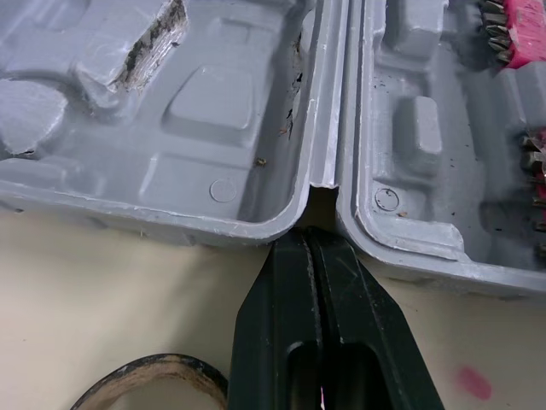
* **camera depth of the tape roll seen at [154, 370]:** 8.1 centimetres
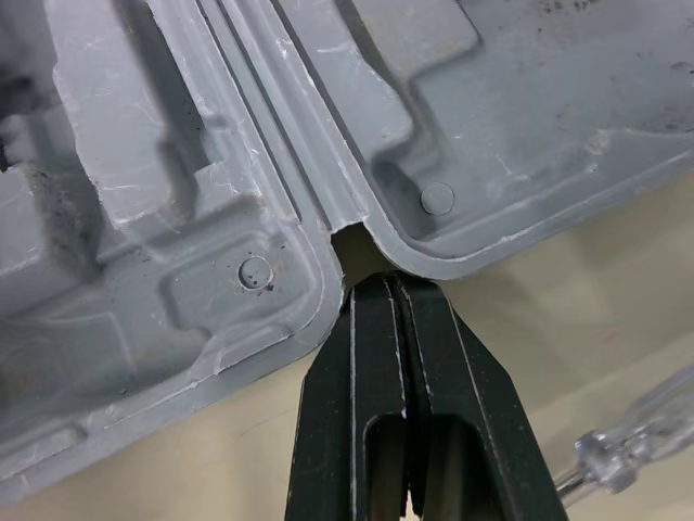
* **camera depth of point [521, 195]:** 9.5 centimetres
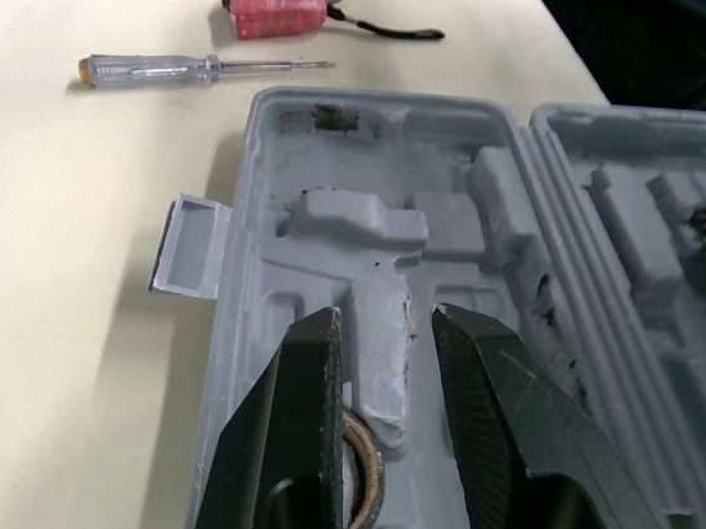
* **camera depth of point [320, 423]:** 6.4 centimetres
